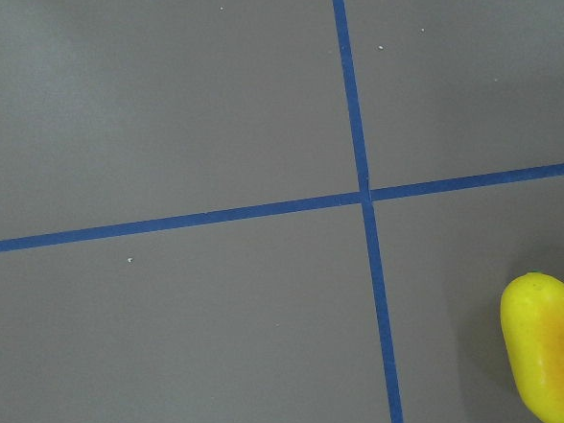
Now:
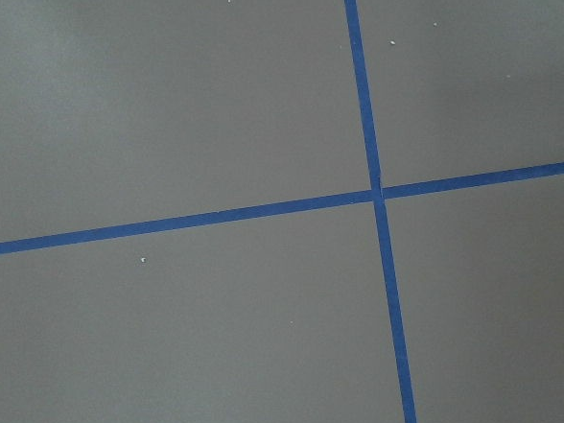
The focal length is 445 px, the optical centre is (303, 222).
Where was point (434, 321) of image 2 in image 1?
[423, 325]
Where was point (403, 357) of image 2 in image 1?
[391, 362]
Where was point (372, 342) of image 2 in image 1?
[360, 347]
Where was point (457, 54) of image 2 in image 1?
[444, 58]
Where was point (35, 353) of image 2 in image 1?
[20, 354]
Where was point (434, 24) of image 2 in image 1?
[422, 30]
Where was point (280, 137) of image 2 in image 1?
[269, 139]
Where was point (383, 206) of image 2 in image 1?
[371, 208]
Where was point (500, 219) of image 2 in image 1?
[489, 221]
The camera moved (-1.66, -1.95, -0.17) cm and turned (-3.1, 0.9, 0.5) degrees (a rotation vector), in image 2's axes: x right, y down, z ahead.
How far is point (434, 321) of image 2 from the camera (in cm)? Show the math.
Match in image 1: (423, 325)
Lens distortion: small
With the camera's turn undone = (423, 325) rotated by (3.1, -0.9, -0.5) degrees = (415, 299)
Shift in y = 299 − 321 = -22 px
Pixels from centre = 299 − 222 = 77 px
Depth = (focal length × move down − pixels from centre × move ahead) ÷ shift = (445 × (-1.95) − 77 × (-0.17)) ÷ (-22) = (-867.75 − (-13.09)) ÷ (-22) = -854.66 ÷ (-22) = 38.8 cm
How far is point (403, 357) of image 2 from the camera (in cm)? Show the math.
Match in image 1: (391, 362)
Lens distortion: small
With the camera's turn undone = (391, 362) rotated by (3.1, -0.9, -0.5) degrees = (384, 335)
Shift in y = 335 − 357 = -22 px
Pixels from centre = 335 − 222 = 113 px
Depth = (focal length × move down − pixels from centre × move ahead) ÷ shift = (445 × (-1.95) − 113 × (-0.17)) ÷ (-22) = (-867.75 − (-19.21)) ÷ (-22) = -848.54 ÷ (-22) = 38.6 cm
